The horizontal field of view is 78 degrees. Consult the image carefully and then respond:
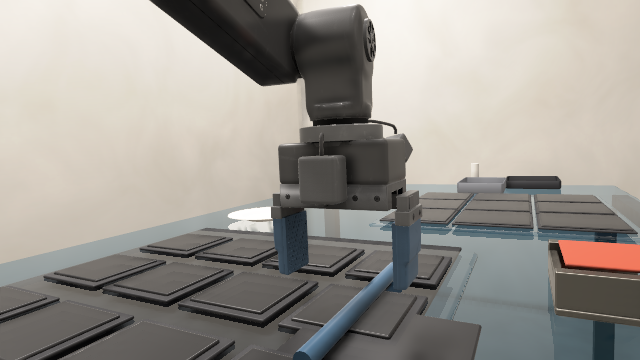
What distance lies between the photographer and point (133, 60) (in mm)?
1503

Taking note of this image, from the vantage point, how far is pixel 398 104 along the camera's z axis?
7.648ft

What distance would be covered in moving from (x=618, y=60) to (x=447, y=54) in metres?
0.780

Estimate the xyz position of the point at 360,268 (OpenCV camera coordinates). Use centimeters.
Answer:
(5.0, 10.9, 48.5)

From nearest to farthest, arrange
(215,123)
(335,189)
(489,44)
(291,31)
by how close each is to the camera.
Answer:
(335,189), (291,31), (215,123), (489,44)

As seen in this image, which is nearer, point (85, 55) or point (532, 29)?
point (85, 55)

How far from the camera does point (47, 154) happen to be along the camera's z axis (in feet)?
4.045

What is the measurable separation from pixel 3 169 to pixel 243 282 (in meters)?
1.074

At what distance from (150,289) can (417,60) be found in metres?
2.122

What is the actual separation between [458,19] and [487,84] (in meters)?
0.390

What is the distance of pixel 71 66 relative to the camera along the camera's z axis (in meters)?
1.298

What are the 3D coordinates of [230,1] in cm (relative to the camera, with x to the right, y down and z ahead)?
(-5.4, -10.8, 23.8)

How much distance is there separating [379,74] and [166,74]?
125.0cm

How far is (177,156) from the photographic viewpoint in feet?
5.556

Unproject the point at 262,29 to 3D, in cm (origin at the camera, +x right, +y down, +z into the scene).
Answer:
(-4.0, -10.5, 27.4)

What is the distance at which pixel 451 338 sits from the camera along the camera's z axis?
0.310 metres

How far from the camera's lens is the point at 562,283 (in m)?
0.381

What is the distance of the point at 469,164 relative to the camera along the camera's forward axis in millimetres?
2181

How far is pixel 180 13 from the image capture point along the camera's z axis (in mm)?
231

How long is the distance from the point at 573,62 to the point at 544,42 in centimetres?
16.8

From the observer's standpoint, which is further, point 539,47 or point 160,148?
point 539,47

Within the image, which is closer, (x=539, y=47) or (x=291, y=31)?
(x=291, y=31)

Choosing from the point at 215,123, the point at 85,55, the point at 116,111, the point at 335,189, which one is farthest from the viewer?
the point at 215,123
